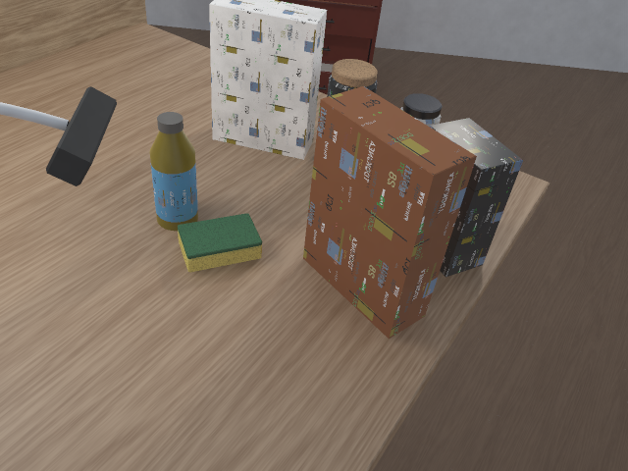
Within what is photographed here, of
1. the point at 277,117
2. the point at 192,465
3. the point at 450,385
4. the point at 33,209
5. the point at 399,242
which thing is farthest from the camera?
the point at 450,385

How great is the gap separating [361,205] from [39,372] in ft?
1.222

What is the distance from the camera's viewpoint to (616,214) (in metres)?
2.380

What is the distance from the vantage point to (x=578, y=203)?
241.2cm

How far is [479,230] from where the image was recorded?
726 millimetres

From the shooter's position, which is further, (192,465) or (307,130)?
(307,130)

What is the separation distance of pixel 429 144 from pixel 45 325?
45.2cm

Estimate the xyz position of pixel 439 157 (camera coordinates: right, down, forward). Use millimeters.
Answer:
(116, -73, 547)

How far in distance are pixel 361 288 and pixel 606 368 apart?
1.407 m

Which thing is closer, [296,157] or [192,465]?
[192,465]

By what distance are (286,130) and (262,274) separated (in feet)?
0.904

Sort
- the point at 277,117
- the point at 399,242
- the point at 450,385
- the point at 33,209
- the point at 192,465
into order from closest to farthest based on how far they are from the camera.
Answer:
the point at 192,465 < the point at 399,242 < the point at 33,209 < the point at 277,117 < the point at 450,385

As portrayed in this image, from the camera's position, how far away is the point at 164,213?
0.764 m

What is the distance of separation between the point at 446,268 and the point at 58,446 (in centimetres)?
48.2

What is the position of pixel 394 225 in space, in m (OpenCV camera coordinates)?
(0.082, -0.010, 0.591)

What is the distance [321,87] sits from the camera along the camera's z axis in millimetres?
2778

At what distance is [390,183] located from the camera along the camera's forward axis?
0.575 metres

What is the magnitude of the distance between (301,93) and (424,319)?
0.380m

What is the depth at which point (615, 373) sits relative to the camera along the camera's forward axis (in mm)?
1757

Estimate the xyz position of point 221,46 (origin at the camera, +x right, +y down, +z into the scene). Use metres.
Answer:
(-0.134, -0.273, 0.850)

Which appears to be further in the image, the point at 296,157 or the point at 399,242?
the point at 296,157

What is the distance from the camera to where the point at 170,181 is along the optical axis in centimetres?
72.7

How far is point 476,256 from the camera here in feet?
2.502
